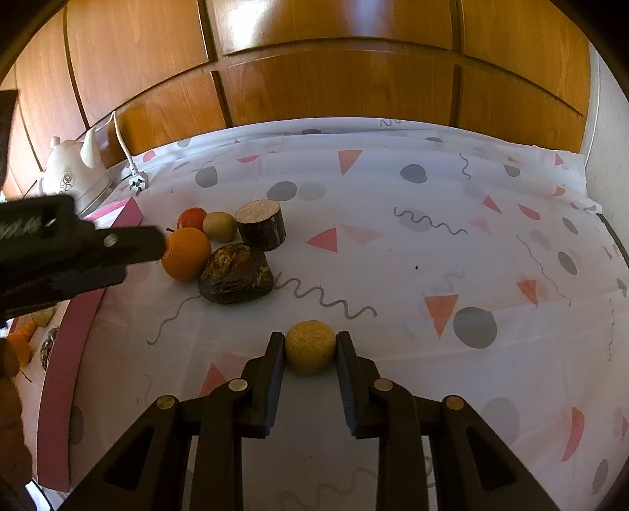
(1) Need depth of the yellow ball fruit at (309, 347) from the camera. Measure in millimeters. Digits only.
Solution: 105
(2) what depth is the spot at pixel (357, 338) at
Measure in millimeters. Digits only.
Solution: 124
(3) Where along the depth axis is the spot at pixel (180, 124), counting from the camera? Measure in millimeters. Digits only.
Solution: 339
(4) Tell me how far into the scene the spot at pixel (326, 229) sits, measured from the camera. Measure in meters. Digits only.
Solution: 0.185
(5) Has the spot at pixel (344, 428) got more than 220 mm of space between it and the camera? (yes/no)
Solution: no
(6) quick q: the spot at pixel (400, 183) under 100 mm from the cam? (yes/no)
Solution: no
